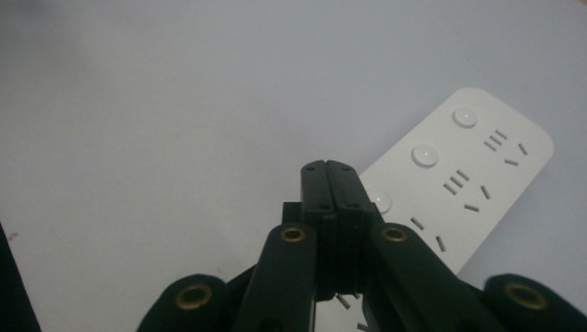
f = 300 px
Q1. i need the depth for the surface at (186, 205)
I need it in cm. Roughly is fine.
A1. 19 centimetres

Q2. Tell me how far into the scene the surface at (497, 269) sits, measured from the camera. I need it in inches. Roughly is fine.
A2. 7 inches

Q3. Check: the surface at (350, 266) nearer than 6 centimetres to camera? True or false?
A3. False

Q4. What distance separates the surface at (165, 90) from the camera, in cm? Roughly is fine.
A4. 23 centimetres

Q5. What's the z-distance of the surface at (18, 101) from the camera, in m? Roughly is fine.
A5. 0.22 metres

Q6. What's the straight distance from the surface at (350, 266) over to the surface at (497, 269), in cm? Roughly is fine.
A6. 14 centimetres

